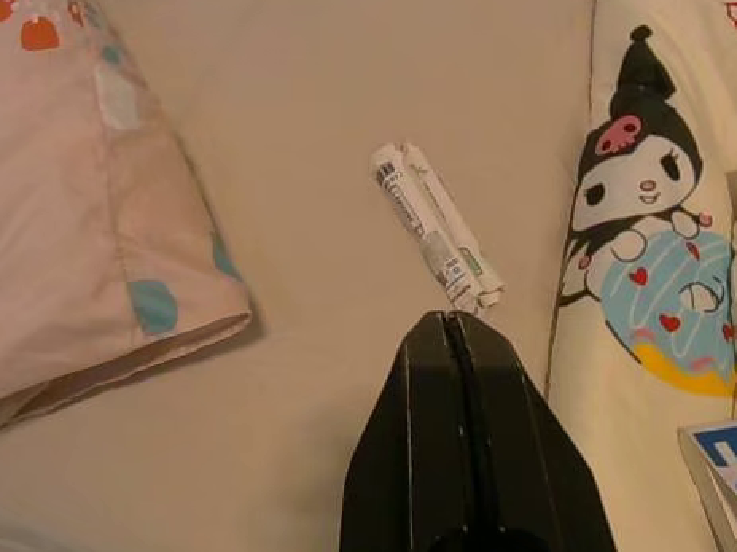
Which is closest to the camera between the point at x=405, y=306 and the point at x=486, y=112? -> the point at x=405, y=306
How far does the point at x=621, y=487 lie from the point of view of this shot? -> about 35.4cm
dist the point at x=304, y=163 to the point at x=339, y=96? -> about 7.8cm
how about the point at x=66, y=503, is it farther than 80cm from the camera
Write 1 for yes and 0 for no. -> 0
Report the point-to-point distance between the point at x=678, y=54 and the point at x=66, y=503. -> about 54.5cm
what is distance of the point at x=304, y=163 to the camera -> about 50.0cm
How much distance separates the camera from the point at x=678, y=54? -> about 50.2cm
